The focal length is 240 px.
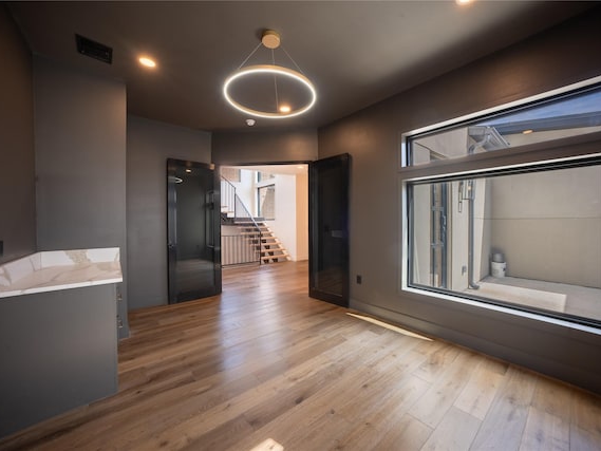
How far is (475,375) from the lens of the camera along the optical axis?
2012mm

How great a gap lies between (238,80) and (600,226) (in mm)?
3624

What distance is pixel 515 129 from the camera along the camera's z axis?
2.21 meters

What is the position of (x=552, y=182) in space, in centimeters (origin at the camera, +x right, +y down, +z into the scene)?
(228, -39, 211)

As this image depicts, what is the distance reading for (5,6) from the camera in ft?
5.98

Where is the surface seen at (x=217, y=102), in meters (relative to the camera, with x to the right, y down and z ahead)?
(-1.10, -1.63, 3.27)

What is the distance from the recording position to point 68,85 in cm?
254

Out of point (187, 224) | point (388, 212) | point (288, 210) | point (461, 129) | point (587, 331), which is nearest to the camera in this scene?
point (587, 331)

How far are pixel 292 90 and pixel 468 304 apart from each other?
10.1 ft

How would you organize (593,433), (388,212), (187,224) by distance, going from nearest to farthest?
(593,433) → (388,212) → (187,224)

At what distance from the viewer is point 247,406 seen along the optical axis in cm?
175

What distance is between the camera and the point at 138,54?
2.36m

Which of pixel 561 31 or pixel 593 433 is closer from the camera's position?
pixel 593 433

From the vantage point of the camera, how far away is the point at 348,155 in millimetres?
3601

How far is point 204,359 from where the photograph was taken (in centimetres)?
236

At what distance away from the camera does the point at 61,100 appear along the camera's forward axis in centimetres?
251

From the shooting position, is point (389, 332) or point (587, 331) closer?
point (587, 331)

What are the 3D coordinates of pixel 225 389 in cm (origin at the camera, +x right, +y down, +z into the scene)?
(-59, 129, 194)

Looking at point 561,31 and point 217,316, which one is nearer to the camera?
point 561,31

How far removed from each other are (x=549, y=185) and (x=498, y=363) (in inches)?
66.9

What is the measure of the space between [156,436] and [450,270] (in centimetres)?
332

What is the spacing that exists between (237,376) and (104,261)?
1.91 metres

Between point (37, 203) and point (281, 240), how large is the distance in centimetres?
664
